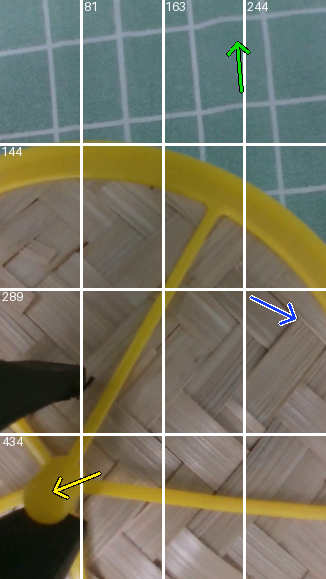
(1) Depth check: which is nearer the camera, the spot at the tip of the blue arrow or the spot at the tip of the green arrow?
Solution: the spot at the tip of the blue arrow
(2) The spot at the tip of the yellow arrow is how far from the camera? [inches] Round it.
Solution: approximately 4 in
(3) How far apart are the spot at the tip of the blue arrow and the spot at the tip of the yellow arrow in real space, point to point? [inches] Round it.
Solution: approximately 3 in
